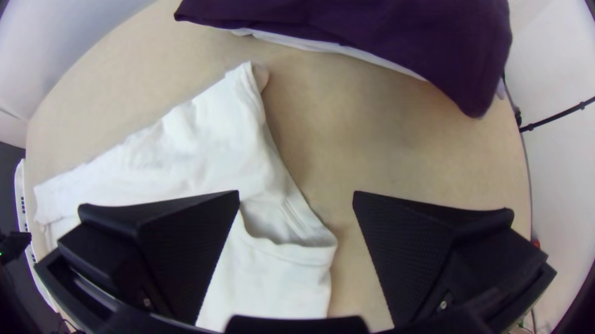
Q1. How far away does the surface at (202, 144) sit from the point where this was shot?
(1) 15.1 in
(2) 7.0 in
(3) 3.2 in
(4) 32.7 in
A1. 2

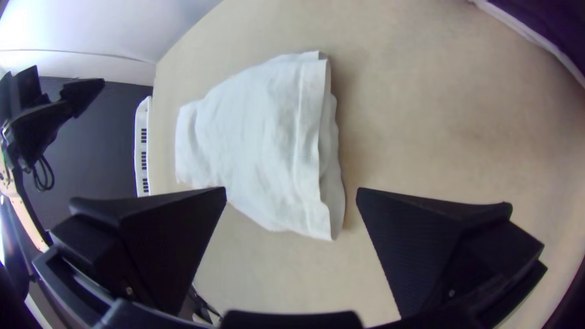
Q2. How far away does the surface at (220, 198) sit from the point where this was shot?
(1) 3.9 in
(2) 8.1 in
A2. 1

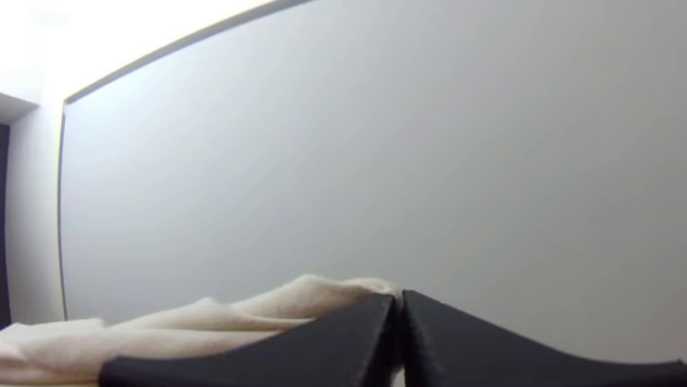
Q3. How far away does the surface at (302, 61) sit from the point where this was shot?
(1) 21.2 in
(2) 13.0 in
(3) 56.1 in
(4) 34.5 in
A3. 4

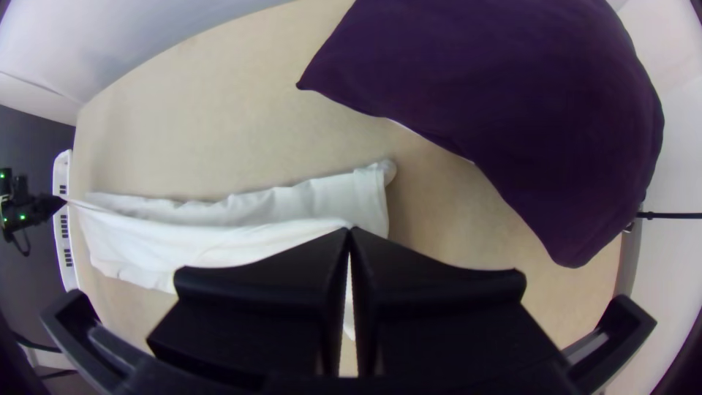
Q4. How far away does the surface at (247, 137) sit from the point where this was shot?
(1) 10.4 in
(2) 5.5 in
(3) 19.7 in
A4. 1

